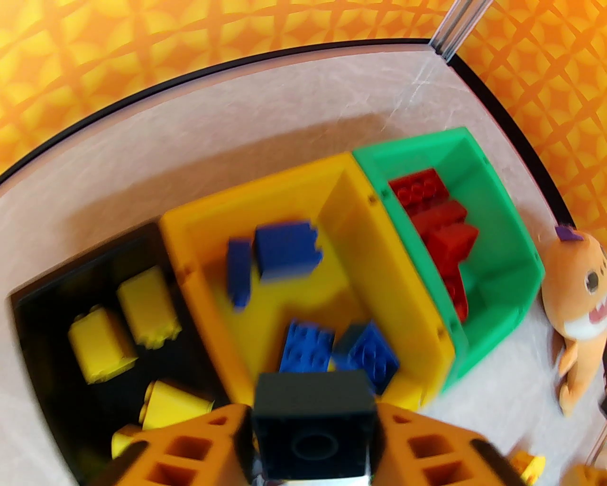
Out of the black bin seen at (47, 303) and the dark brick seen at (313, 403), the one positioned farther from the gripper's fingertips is the black bin.
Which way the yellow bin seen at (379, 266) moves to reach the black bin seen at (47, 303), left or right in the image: left.
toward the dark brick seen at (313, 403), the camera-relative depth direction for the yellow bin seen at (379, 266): closer
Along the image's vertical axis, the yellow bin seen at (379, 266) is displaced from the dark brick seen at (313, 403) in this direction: up.
